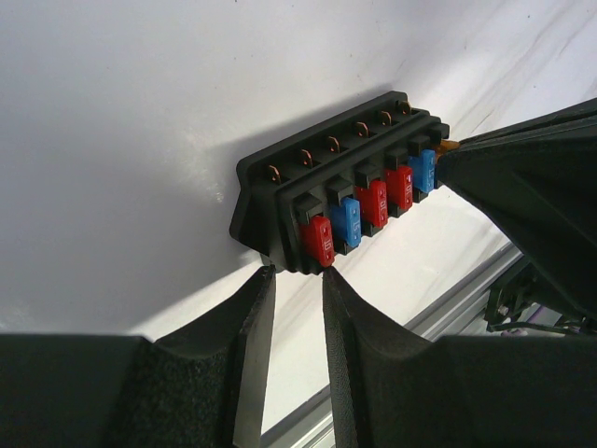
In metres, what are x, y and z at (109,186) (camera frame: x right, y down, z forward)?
(-0.058, -0.012, 0.111)

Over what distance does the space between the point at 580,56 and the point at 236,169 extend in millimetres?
349

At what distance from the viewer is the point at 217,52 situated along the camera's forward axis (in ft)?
0.39

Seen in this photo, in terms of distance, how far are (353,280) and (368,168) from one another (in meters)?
0.09

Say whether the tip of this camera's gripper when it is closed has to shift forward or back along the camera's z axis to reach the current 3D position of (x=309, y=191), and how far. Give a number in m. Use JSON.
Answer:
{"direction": "back", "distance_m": 0.023}

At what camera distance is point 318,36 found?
0.14 metres

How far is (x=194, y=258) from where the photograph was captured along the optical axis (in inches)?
5.48

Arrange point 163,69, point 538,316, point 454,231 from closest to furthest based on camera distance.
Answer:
1. point 163,69
2. point 454,231
3. point 538,316

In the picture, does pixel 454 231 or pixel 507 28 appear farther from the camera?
pixel 454 231

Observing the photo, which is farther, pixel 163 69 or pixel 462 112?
pixel 462 112

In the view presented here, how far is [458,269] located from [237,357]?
0.28m

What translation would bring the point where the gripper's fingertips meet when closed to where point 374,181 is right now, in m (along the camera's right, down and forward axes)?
(0.035, -0.035, -0.012)

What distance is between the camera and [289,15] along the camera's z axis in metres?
0.13

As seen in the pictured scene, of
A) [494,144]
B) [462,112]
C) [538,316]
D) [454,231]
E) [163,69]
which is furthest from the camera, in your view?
[538,316]

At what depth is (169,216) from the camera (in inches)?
5.00

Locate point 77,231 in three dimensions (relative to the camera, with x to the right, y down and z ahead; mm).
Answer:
(-67, 2, 110)

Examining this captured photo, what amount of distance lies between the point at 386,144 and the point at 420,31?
7.1 centimetres

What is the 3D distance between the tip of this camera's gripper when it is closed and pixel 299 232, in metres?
0.03

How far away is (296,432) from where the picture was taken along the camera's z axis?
0.23 m

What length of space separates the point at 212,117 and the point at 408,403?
109 millimetres

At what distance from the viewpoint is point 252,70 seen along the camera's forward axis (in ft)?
0.42

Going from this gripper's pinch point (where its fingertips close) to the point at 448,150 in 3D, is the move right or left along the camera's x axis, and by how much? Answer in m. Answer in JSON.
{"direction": "right", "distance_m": 0.070}

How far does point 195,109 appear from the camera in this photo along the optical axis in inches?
4.71

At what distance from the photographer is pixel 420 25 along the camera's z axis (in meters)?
0.17

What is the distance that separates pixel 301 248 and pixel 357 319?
47 mm

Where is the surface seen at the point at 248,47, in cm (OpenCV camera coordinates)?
(-1.7, -6.1, 12.3)

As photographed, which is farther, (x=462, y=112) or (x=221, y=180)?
(x=462, y=112)
